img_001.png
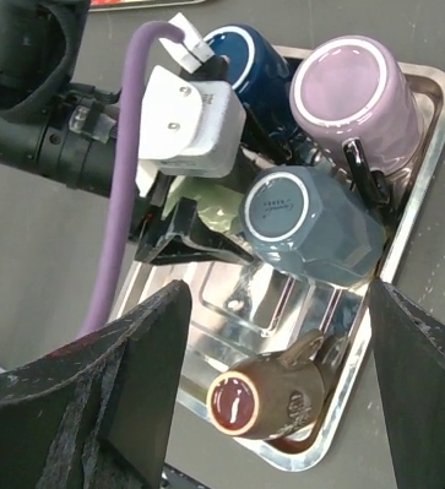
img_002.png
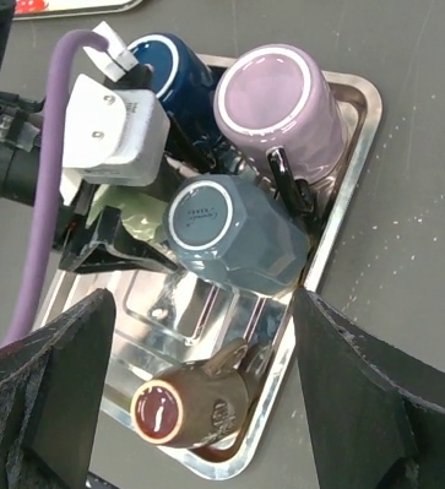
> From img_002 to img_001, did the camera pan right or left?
left
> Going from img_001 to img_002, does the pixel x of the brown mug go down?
yes
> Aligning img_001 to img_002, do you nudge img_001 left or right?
left
